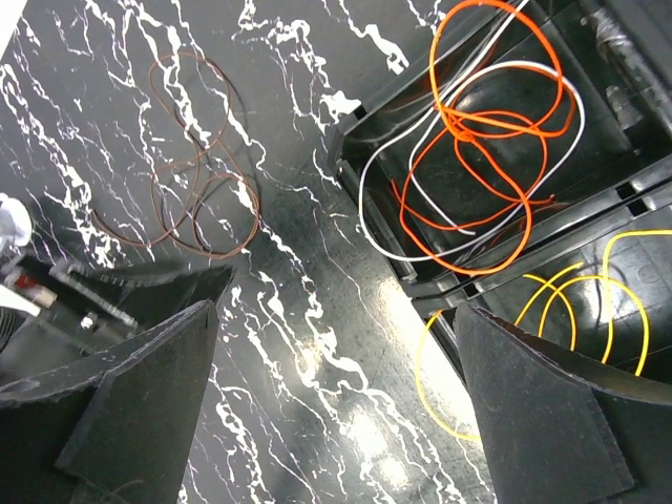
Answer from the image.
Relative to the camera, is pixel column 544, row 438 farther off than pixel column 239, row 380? No
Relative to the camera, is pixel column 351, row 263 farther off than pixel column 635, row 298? Yes
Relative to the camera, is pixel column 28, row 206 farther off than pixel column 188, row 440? Yes
